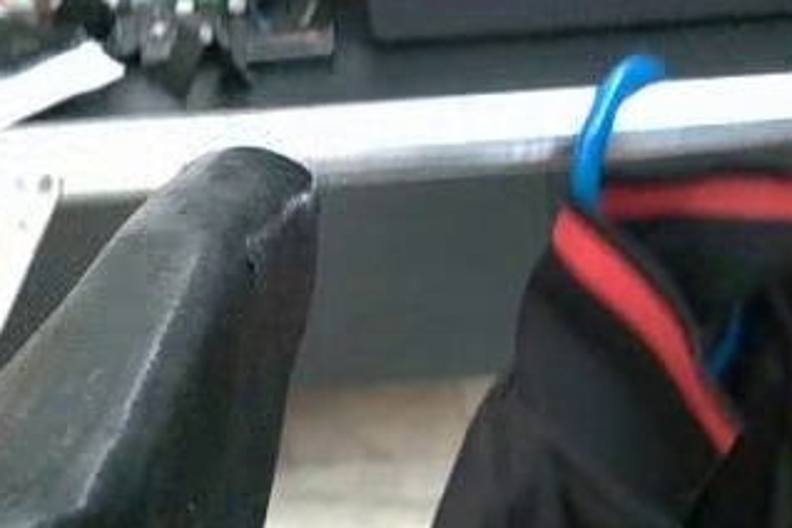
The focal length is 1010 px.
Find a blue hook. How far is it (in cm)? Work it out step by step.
Location: (636, 73)
Edges: (573, 195), (646, 56)
Span in pixels = √((646 - 573)² + (195 - 56)²) = 157 px
True span ≈ 4.6 cm
Depth = focal length × true span / span in pixels = 1010 × 4.6 / 157 = 29.6 cm
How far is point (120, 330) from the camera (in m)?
0.07
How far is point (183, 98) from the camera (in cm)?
100.2
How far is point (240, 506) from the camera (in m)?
0.07
